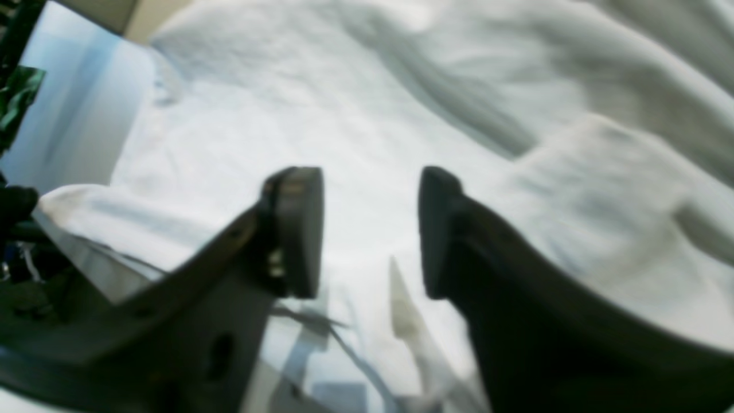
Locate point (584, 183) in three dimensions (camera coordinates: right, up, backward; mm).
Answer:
(106, 11, -153)

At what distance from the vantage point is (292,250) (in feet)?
0.29

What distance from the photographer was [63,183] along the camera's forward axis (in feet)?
1.66

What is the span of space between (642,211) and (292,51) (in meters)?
0.28

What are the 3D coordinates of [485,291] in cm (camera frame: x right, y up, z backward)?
(2.8, -2.0, -7.4)

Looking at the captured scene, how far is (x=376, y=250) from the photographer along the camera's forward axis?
21.5cm

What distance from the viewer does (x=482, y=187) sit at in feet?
0.62

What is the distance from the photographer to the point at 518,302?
0.06 m

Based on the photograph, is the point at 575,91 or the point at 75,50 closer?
the point at 575,91

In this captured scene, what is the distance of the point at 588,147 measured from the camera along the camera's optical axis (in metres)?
0.15

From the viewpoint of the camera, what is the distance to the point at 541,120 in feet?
0.58

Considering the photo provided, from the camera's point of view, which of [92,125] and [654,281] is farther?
[92,125]

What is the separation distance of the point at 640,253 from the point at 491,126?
0.10 meters

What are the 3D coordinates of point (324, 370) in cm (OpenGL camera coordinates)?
(-3.0, -11.3, -21.6)

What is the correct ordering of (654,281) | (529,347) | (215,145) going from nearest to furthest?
(529,347) < (654,281) < (215,145)

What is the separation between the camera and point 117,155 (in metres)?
0.44

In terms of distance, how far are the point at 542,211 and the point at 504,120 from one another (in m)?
0.06

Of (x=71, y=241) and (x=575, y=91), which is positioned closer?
(x=575, y=91)

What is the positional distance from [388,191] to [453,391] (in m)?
0.13

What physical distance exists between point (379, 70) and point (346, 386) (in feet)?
0.74

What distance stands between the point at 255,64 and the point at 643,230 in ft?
1.08

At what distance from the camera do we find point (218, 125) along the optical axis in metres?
0.33

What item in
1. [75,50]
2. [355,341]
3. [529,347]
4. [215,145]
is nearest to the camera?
[529,347]
